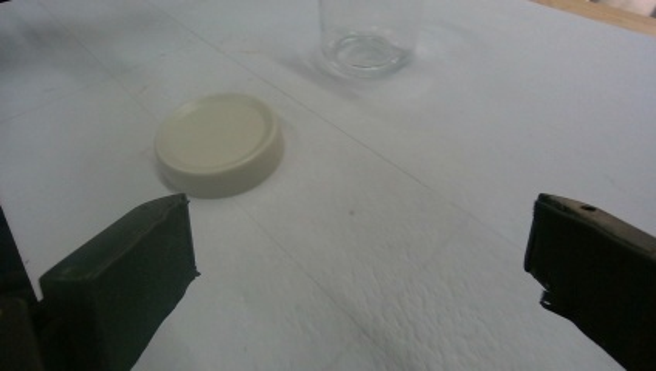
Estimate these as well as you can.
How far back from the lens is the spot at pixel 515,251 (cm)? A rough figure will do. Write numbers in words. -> eighteen centimetres
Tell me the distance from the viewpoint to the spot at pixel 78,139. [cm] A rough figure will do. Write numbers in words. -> twenty-five centimetres
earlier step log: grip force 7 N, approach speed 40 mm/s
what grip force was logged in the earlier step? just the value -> 7 N
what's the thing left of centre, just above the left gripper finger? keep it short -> A round off-white lid
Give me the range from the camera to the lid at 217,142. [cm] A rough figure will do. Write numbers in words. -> twenty-two centimetres
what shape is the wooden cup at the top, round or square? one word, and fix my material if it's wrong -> Round (clear, not wooden)
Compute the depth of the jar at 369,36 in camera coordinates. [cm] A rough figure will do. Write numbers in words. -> thirty-three centimetres
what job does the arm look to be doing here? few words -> Probably putting a lid on a jar
